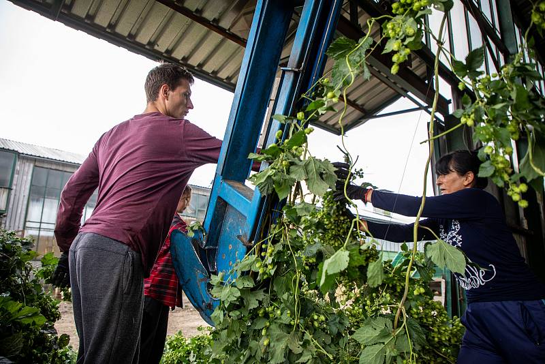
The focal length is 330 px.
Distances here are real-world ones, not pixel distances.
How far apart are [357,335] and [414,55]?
5.49 metres

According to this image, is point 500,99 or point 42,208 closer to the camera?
point 500,99

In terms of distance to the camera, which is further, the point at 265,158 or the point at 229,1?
the point at 229,1

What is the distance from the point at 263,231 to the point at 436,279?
573 cm

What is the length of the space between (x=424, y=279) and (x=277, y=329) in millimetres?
704

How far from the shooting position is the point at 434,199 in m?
1.87

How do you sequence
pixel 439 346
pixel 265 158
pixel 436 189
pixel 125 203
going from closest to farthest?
1. pixel 265 158
2. pixel 125 203
3. pixel 439 346
4. pixel 436 189

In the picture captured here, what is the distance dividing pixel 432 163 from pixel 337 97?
600cm

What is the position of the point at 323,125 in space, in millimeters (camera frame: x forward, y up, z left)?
(6488, 1089, -984)

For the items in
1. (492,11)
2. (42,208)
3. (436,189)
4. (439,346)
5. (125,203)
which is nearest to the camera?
(125,203)

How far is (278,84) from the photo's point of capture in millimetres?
1549

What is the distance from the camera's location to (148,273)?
5.33ft

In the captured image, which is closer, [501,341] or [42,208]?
[501,341]

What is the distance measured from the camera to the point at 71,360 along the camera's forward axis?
12.5ft

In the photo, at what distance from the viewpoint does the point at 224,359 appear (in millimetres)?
1463

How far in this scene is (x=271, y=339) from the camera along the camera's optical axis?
51.7 inches

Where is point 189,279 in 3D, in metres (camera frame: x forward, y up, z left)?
(1.72, -0.50, 0.43)

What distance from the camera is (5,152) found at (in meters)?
12.6

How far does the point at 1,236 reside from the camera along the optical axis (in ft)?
10.1

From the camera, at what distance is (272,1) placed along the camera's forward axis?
1.61 meters

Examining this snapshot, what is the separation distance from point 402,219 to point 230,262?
3.50 m

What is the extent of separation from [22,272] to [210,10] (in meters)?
3.41

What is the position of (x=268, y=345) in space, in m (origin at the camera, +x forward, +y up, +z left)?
(1.35, -0.66, 0.02)
